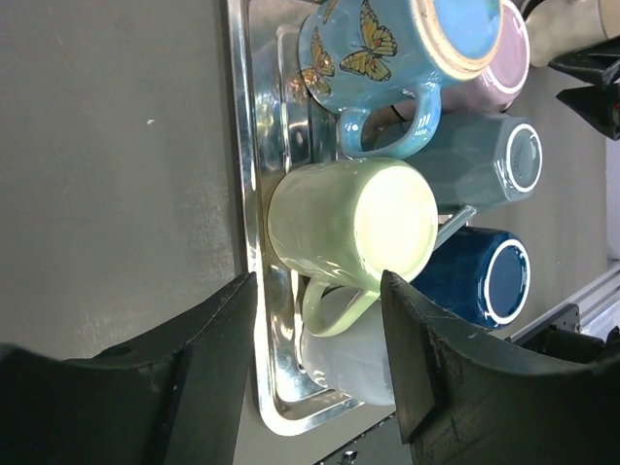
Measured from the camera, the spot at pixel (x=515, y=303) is 12.4 inches away.
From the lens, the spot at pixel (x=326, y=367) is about 11.1 inches away.
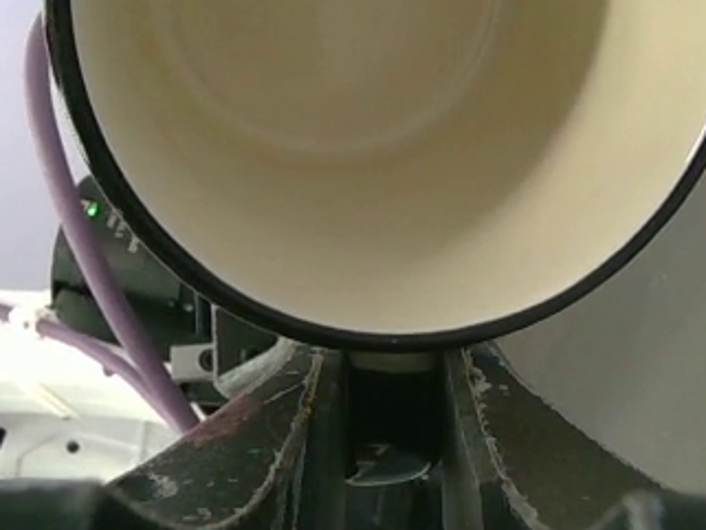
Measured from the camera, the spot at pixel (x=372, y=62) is 6.1 inches away.
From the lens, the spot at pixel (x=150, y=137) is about 4.8 inches away.
